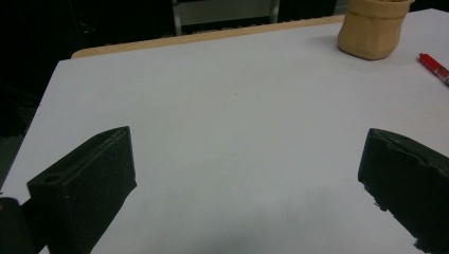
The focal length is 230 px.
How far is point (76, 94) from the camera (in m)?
0.294
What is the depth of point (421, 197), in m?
0.063
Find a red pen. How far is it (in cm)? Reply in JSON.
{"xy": [428, 60], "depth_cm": 33.0}
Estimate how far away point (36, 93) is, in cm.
121.2
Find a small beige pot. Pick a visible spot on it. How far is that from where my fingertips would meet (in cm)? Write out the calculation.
Where the fingertips would meet: pixel (244, 142), depth ≈ 11.4 cm
Small beige pot: pixel (370, 32), depth ≈ 33.0 cm
Ahead = object depth - fingertip depth = 33.0 - 11.4 = 21.6 cm
Right of the fingertips ≈ 20.1 cm
Down from the fingertips ≈ -14.5 cm
Distance = sqrt(ahead^2 + right^2 + down^2) = sqrt(21.6^2 + 20.1^2 + (-14.5)^2) = 32.9 cm
